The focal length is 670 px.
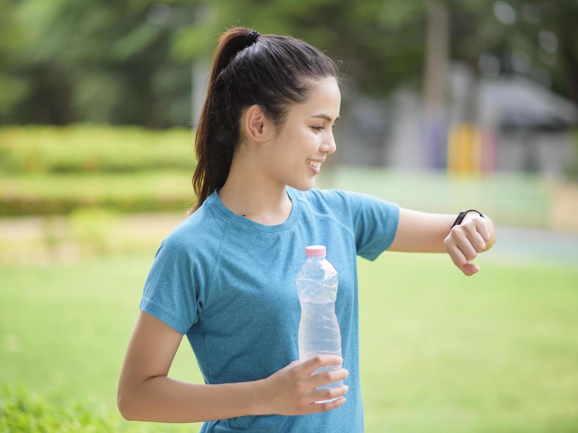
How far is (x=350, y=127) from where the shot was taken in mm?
27596

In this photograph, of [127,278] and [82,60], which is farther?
[82,60]

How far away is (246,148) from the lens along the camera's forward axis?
176 cm

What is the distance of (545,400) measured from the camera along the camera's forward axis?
5.07 meters

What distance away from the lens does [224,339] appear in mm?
1592

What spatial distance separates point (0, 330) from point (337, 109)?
19.0 ft

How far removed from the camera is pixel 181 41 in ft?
62.0

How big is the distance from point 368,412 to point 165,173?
10.4m

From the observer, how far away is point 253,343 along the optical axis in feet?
5.22

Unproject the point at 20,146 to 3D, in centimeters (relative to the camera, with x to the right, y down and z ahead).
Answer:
(-512, -135, 1270)

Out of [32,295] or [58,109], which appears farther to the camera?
[58,109]

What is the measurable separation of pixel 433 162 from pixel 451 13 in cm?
456

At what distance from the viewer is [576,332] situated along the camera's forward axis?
6645 mm

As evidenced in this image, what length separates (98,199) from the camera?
1256 centimetres

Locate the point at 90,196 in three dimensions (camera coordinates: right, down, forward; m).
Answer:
(-3.70, -0.37, 12.42)

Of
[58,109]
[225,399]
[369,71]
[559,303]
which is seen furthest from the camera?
[58,109]

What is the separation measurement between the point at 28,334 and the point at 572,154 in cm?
1133

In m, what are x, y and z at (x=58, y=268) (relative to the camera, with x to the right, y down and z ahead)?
(-3.25, 0.74, 9.38)

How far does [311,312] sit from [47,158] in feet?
40.5

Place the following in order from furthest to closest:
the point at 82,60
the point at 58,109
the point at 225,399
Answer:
1. the point at 58,109
2. the point at 82,60
3. the point at 225,399

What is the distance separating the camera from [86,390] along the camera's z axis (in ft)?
16.8

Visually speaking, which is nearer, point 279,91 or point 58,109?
point 279,91

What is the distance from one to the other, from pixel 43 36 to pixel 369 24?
555 inches
